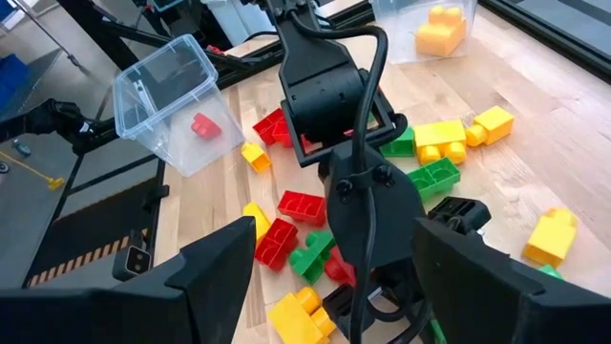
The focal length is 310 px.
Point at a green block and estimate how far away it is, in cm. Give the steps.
Position in the image: (435, 177)
Edge pixels: (428, 163), (442, 192)
Size in pixels = √((442 - 428)² + (192 - 163)²) = 32 px
Actual size ≈ 4.0 cm
Distance from the camera = focal length · actual size / size in pixels = 310 · 4.0 / 32 = 38.8 cm
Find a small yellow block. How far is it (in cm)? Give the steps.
Position in the image: (548, 245)
Edge pixels: (539, 263), (566, 210)
Size in pixels = √((566 - 539)² + (263 - 210)²) = 59 px
Actual size ≈ 6.2 cm
Distance from the camera = focal length · actual size / size in pixels = 310 · 6.2 / 59 = 32.6 cm
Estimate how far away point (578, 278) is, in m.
0.303
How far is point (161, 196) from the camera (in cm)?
58.8
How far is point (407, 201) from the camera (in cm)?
20.1
